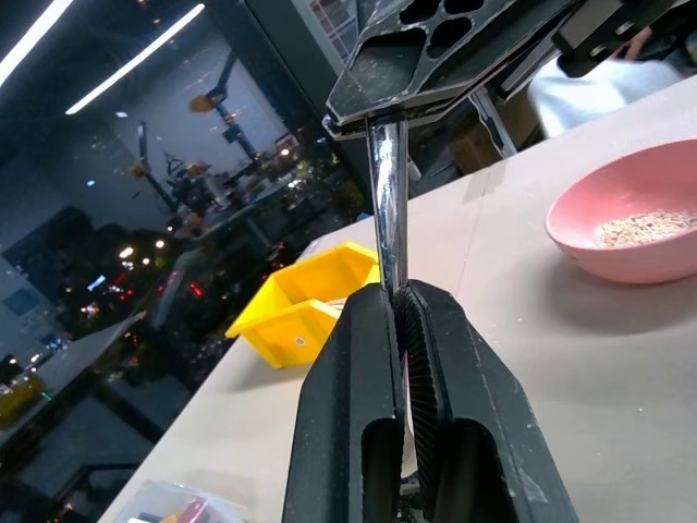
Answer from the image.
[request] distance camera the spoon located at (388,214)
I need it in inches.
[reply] 3.8
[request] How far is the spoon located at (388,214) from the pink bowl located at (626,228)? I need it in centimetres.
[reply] 30.5
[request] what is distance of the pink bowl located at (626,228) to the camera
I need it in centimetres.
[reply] 32.6
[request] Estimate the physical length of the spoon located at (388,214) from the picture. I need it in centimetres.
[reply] 3.9
